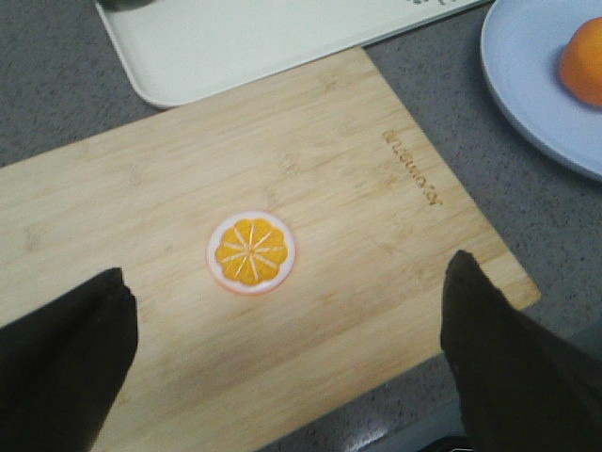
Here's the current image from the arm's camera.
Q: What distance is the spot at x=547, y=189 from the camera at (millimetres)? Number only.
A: 343
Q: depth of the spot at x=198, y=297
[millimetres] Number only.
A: 289
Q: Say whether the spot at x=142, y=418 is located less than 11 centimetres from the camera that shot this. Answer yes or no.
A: No.
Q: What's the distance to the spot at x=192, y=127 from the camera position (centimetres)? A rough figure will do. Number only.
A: 34
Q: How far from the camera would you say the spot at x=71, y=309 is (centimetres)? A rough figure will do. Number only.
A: 8
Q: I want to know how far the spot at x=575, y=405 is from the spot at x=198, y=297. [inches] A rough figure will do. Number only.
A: 10
